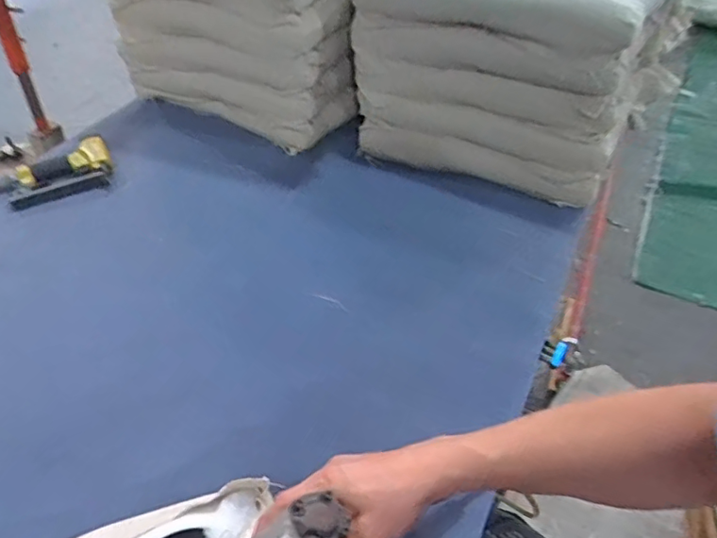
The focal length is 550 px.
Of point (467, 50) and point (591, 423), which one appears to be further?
point (467, 50)

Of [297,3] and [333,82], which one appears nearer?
[297,3]

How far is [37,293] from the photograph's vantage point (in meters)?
0.786

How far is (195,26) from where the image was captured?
1.024 meters

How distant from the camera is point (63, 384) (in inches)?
28.18

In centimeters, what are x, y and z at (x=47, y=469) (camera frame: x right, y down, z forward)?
(-39.5, 25.5, 64.6)

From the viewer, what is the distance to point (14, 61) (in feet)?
5.092

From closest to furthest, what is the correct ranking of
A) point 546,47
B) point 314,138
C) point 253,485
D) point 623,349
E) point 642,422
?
point 642,422, point 253,485, point 546,47, point 314,138, point 623,349

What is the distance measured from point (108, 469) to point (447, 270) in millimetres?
581

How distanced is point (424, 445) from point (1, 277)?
27.27 inches

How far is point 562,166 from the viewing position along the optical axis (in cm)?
99.4

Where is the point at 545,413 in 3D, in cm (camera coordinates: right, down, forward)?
(15.1, 11.9, 45.7)

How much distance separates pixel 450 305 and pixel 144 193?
0.589m

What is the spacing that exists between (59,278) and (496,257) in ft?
2.295

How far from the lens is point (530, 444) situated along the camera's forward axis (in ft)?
1.455

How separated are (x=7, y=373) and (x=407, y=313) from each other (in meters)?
0.582

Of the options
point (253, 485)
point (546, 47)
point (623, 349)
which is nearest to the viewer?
point (253, 485)

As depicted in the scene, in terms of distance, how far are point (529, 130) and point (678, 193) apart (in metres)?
1.620

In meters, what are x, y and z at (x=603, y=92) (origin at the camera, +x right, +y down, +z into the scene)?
(0.368, -0.265, 0.891)

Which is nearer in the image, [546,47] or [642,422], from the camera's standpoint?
[642,422]

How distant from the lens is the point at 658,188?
231.9cm

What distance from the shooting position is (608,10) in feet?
2.691

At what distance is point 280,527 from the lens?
0.450 meters
